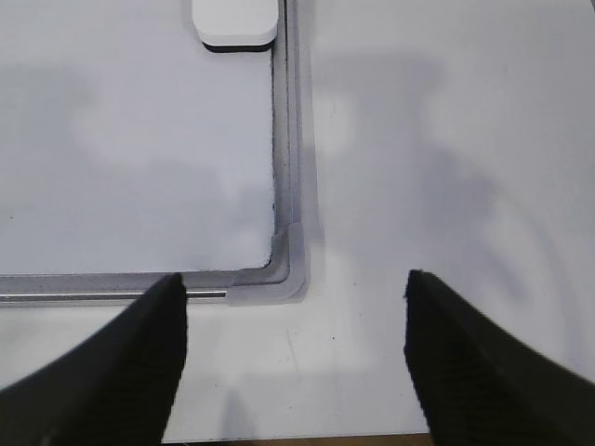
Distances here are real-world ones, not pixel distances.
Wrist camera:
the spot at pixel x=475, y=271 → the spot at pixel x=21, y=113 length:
32.5 cm
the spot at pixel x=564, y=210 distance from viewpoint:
31.6 cm
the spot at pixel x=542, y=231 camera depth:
30.9 cm
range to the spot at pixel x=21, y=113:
31.8 cm
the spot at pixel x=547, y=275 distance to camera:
29.8 cm
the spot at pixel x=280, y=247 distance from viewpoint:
28.3 cm
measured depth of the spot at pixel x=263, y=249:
28.6 cm
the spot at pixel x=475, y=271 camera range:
29.7 cm
